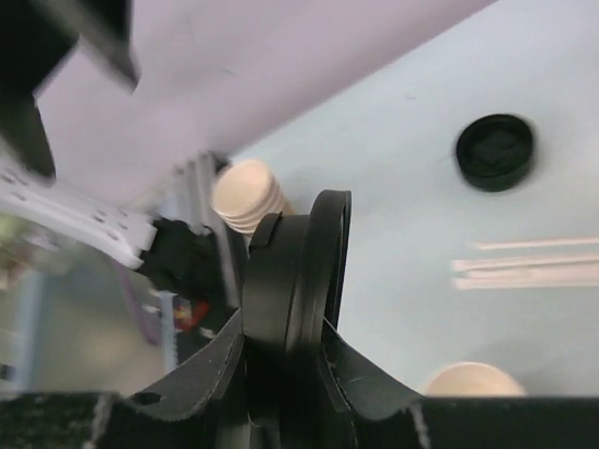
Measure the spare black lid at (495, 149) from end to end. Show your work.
Physical span ≈ 9.5 cm
Endpoints: (495, 114), (495, 192)
Span in the image = 192 - 114 = 78 px
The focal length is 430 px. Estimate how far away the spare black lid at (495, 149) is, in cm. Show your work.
Depth = focal length * physical span / span in the image = 430 * 9.5 / 78 = 52.4 cm
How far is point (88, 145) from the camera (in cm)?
79.1
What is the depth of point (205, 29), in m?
0.673
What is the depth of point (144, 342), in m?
0.695
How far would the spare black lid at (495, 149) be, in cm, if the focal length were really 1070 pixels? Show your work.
Depth = focal length * physical span / span in the image = 1070 * 9.5 / 78 = 130.3 cm
